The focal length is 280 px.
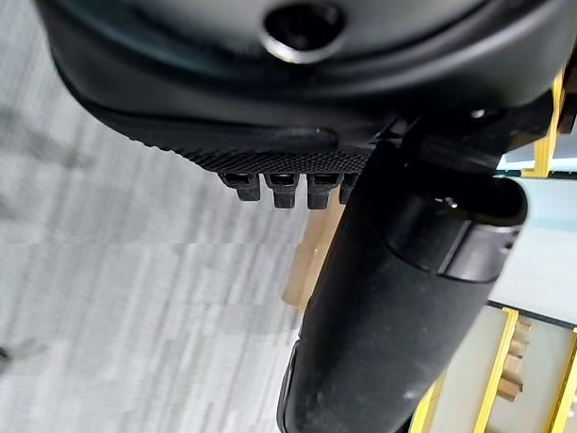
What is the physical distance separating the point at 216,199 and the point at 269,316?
47.8cm

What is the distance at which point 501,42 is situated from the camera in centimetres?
4.1

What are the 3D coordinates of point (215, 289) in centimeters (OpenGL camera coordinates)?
(-20.1, -20.3, -80.4)

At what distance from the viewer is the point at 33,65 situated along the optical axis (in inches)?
18.13

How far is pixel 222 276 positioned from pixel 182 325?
0.155 meters

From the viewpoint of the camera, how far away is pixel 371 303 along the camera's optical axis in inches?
2.64

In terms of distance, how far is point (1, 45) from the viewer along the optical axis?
0.429 metres

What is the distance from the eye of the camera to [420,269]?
60mm

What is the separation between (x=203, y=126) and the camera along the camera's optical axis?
6.4 centimetres

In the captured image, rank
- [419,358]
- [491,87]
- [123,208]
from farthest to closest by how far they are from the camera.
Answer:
1. [123,208]
2. [419,358]
3. [491,87]

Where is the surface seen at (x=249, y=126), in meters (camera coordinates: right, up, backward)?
(-0.008, 0.019, -0.062)

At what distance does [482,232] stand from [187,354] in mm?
870

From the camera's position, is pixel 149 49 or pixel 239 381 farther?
pixel 239 381

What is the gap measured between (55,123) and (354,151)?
59.0cm

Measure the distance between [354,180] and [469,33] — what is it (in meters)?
0.111

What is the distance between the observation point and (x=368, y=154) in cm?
8.1

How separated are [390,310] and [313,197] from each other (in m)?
0.127

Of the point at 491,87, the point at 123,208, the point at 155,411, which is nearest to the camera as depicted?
the point at 491,87

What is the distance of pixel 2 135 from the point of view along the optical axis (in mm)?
450

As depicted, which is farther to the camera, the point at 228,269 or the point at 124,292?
the point at 228,269

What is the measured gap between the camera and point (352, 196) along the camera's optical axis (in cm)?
7.1

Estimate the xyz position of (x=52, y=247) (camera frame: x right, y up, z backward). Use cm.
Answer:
(-40.6, -5.4, -51.7)

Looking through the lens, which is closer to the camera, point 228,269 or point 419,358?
point 419,358
